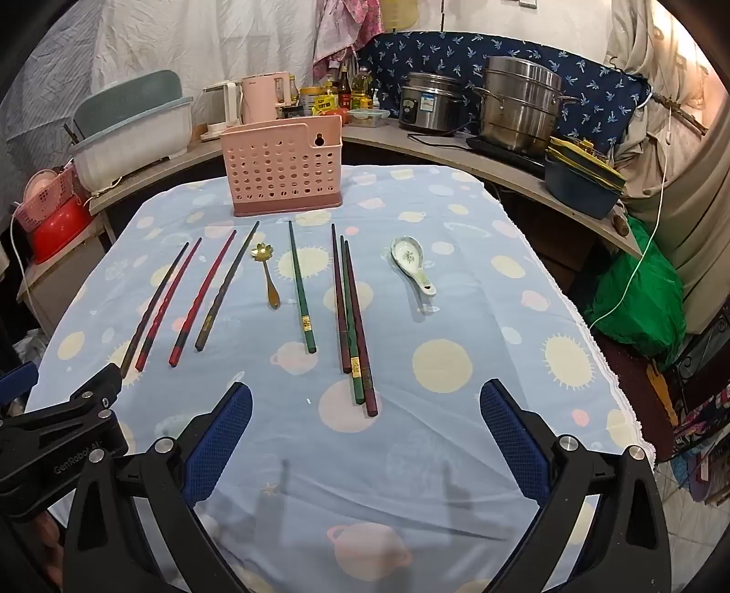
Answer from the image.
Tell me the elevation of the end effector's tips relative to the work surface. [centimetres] 7.8 cm
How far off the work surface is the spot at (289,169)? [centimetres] 7.4 cm
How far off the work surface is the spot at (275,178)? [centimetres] 6.3 cm
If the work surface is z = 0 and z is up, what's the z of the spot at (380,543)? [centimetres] 0.0 cm
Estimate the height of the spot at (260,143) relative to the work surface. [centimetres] 12.3 cm
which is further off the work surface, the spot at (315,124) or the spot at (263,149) the spot at (315,124)
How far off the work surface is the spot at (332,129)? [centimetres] 12.3 cm
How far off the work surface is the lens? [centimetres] 19.5 cm
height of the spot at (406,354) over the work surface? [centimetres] 0.0 cm
